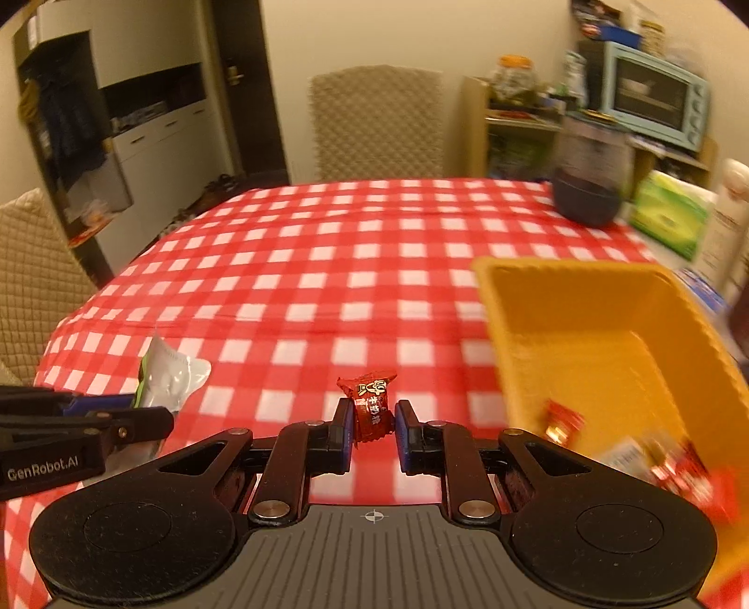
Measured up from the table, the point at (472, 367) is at 0.0 inches.
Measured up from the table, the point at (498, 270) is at 2.4 inches.
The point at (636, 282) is 2.0 inches above the table.
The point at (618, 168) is 3.9 inches above the table.
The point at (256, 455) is 5.4 inches above the table.
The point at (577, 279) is 2.1 inches above the table.
